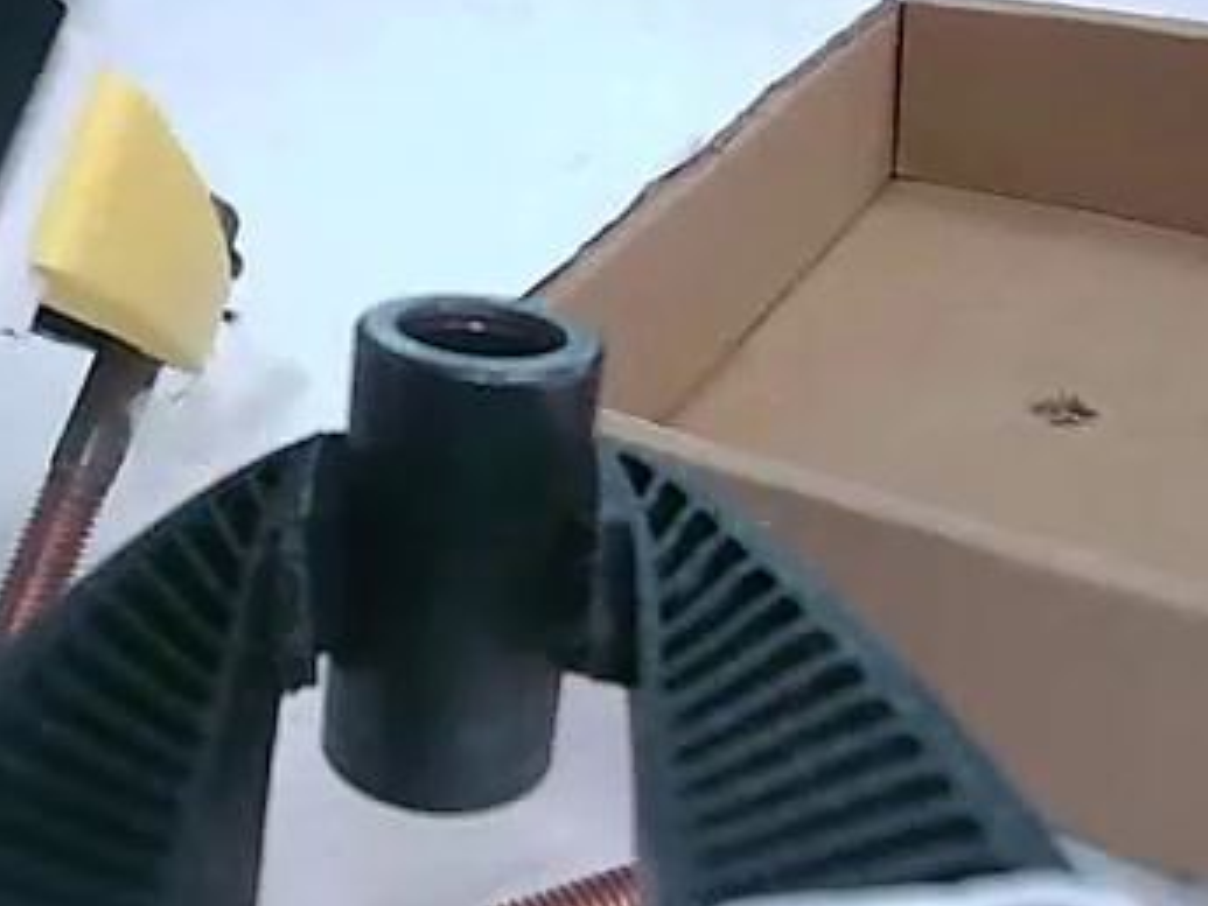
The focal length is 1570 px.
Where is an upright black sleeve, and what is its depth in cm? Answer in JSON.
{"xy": [463, 536], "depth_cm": 11.3}
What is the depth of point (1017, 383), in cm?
26.7
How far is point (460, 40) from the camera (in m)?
0.46
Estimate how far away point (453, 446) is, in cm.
11.1
